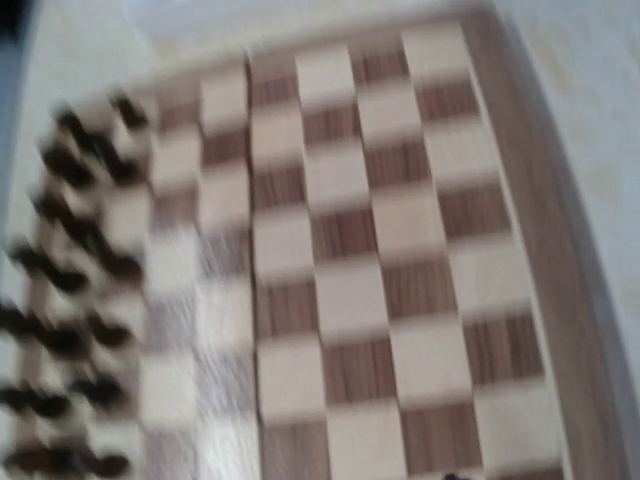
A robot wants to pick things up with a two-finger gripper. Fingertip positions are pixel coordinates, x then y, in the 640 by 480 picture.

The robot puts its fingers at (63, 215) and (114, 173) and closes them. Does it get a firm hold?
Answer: No

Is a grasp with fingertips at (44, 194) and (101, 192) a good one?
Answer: No

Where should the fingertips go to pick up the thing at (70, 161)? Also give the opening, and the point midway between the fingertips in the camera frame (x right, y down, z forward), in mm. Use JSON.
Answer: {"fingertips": [[57, 200], [97, 150]], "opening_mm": 37, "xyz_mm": [-138, -38, 278]}

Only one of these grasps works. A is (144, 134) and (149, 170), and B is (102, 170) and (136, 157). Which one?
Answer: B

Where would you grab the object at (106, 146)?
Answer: [[117, 147], [120, 183]]

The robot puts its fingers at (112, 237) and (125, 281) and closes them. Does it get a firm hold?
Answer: Yes

